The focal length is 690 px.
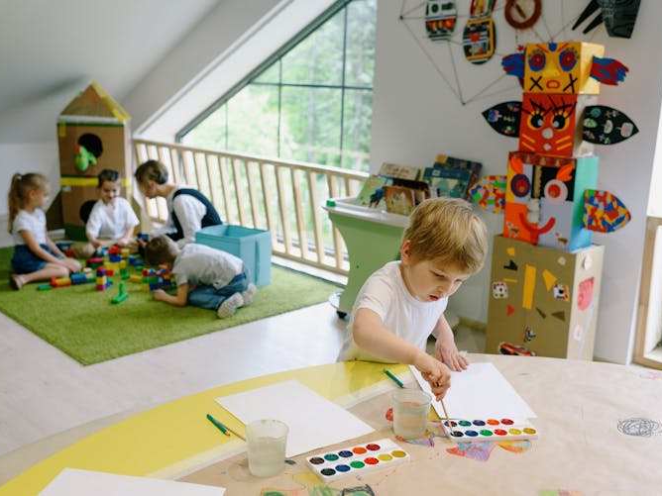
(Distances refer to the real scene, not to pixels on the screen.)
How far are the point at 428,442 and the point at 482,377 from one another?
1.04ft

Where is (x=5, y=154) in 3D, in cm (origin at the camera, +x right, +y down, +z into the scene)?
(-276, -79, 581)

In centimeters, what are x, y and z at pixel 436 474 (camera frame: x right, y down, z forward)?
(17, 37, 113)

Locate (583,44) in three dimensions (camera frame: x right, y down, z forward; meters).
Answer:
(0.96, -0.78, 2.66)

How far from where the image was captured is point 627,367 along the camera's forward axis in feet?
5.14

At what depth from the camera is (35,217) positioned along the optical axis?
13.9 ft

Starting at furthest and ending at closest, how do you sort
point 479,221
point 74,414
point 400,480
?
point 74,414, point 479,221, point 400,480

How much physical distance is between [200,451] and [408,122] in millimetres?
2812

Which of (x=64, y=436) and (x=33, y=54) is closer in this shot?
(x=64, y=436)

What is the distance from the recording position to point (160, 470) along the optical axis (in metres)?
1.12

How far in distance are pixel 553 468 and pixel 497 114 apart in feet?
7.18

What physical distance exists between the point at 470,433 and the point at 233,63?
4451mm

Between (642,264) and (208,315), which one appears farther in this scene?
(208,315)

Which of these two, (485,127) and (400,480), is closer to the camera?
(400,480)

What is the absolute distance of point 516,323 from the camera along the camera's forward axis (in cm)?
297

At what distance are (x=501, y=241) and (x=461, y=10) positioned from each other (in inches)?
47.4

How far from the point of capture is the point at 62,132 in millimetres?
5077

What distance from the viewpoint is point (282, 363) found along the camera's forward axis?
122 inches

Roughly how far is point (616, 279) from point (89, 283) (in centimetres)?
293

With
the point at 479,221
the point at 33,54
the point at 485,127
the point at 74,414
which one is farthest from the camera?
the point at 33,54

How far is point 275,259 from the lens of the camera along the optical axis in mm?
4895

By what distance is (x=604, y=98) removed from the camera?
2.95 meters

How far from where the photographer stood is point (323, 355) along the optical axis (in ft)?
10.5
